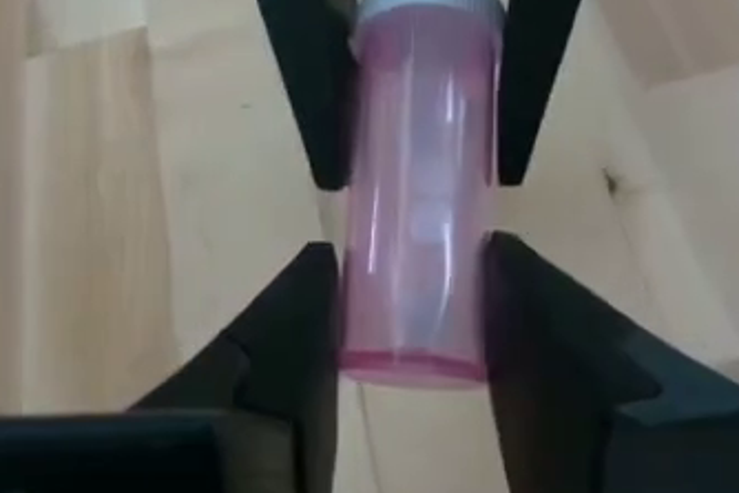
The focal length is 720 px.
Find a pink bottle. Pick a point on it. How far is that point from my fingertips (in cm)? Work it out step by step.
Where the fingertips would meet: at (399, 275), depth ≈ 11.0 cm
Pink bottle: at (430, 12), depth ≈ 11.1 cm
Ahead = object depth - fingertip depth = 11.1 - 11.0 = 0.1 cm
Right of the fingertips ≈ 0.5 cm
Down from the fingertips ≈ -4.0 cm
Straight-line distance = √(ahead² + right² + down²) = √(0.1² + 0.5² + (-4.0)²) = 4.0 cm
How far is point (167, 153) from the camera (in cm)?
21.7
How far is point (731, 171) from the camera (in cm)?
18.5
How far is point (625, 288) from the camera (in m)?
0.176
